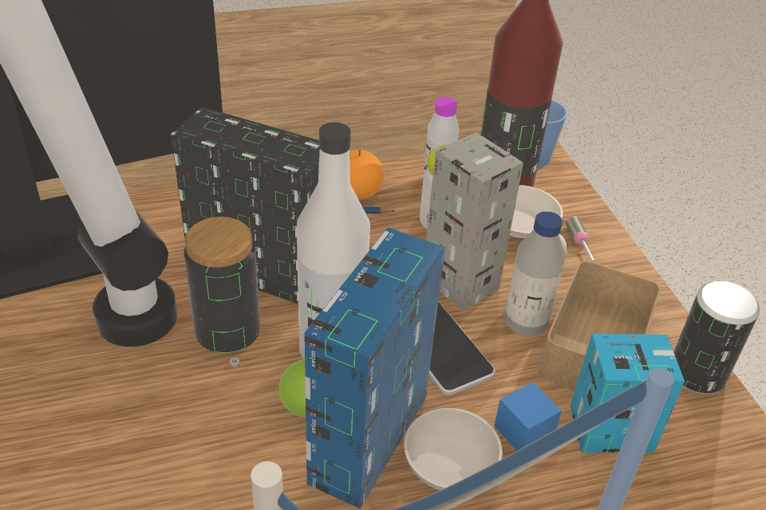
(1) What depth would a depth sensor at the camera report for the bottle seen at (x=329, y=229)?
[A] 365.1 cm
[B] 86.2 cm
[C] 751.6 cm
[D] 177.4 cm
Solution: B
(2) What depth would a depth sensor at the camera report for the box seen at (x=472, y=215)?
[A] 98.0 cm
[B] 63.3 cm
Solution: A
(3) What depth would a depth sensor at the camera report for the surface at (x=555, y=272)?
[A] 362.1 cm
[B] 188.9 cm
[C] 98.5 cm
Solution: C
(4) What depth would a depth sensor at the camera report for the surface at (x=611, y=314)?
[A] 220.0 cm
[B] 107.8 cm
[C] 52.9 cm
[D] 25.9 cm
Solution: B
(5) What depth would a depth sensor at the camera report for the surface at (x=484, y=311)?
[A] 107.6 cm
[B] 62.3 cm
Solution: A
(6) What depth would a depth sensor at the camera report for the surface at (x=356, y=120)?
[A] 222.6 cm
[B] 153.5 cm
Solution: B
